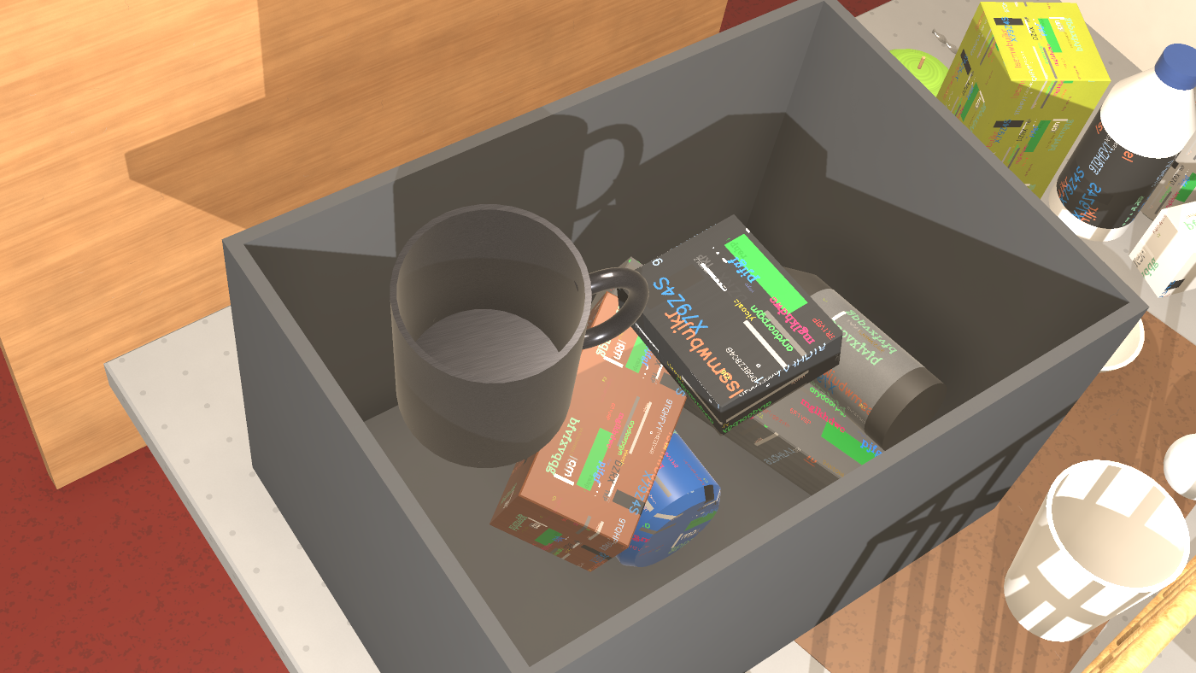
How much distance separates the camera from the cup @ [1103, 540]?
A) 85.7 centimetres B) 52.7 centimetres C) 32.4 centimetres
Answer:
A)
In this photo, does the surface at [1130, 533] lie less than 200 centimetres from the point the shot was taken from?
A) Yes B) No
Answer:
A)
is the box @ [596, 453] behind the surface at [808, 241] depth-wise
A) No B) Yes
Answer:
A)
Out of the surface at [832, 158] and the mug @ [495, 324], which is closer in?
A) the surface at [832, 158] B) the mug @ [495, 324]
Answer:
B)
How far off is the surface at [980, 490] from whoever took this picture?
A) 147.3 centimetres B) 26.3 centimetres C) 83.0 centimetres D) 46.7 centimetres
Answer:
C)
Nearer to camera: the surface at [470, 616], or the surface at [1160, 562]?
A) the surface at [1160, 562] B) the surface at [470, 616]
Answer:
B)
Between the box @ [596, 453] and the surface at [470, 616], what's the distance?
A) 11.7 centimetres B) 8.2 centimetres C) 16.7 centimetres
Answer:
C)
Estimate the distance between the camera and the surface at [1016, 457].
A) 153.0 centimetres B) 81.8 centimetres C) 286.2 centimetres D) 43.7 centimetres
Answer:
B)
